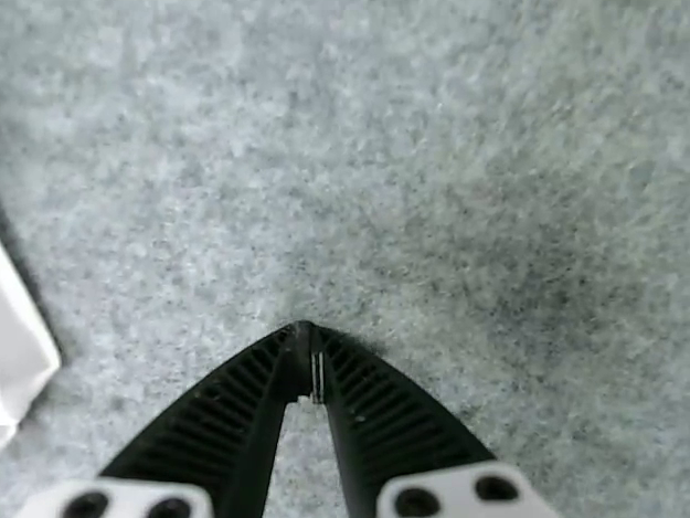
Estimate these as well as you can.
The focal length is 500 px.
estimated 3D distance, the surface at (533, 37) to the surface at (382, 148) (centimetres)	3.4
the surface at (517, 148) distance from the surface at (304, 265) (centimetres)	5.0
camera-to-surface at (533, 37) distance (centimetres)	9.4
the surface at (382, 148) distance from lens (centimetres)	10.0
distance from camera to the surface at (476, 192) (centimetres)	10.4
